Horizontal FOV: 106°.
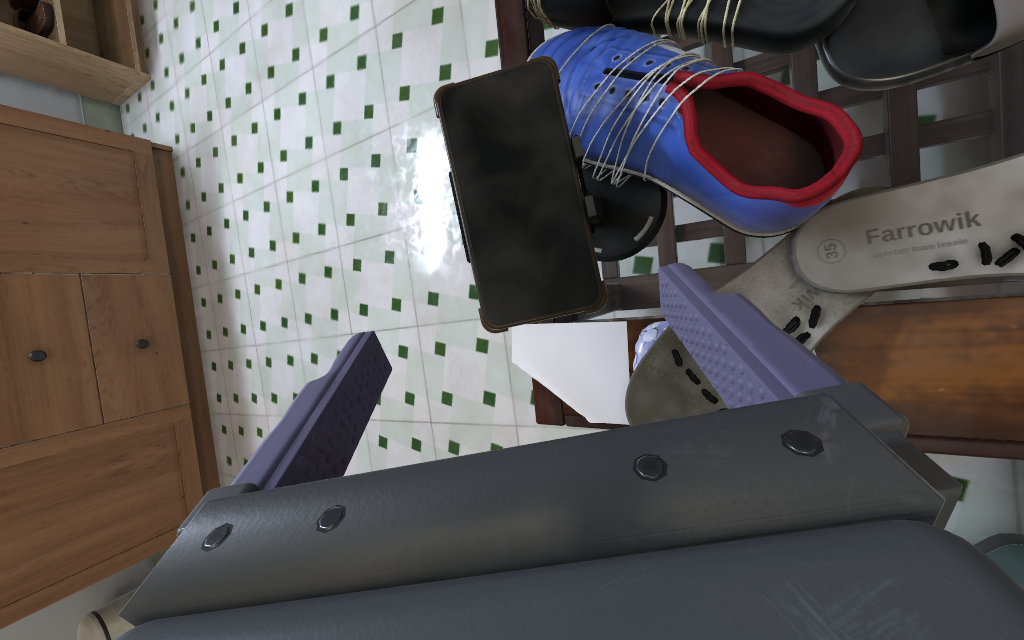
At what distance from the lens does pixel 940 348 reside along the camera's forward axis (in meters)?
0.235

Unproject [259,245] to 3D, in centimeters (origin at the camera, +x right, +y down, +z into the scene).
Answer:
(-83.6, -24.7, 128.2)

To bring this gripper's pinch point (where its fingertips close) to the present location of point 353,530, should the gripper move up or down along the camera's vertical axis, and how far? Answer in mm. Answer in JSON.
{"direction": "down", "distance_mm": 32}

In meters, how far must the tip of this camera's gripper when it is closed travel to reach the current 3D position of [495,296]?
0.092

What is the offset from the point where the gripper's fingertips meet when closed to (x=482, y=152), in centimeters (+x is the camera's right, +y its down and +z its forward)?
(-2.0, -10.5, 8.9)

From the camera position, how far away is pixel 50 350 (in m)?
1.180

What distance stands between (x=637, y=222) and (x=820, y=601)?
0.292 m

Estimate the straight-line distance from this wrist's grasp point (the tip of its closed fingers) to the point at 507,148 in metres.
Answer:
0.138

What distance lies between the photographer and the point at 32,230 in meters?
1.169

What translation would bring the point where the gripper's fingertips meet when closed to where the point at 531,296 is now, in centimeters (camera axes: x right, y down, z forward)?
(1.1, -1.5, 8.7)

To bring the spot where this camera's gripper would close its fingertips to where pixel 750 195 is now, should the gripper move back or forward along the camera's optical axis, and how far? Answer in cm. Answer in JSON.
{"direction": "forward", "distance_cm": 6.2}

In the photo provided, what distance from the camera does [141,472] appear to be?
1.349 m

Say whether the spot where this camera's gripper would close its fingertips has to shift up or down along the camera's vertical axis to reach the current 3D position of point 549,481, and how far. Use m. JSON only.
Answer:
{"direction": "down", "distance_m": 0.024}

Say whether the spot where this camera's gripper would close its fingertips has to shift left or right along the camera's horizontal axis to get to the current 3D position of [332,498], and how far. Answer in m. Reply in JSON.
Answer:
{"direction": "left", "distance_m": 0.032}

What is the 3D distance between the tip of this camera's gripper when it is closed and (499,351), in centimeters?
72.9

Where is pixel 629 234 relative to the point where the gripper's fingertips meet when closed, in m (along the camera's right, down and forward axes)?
(0.091, -0.068, 0.153)

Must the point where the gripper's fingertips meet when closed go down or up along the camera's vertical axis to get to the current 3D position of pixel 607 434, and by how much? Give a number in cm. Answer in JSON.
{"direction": "down", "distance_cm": 1.8}

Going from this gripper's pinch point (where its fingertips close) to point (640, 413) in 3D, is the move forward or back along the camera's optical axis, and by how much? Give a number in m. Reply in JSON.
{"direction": "forward", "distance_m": 0.123}

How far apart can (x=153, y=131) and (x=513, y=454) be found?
7.260 ft

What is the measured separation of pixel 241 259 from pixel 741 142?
1538 millimetres
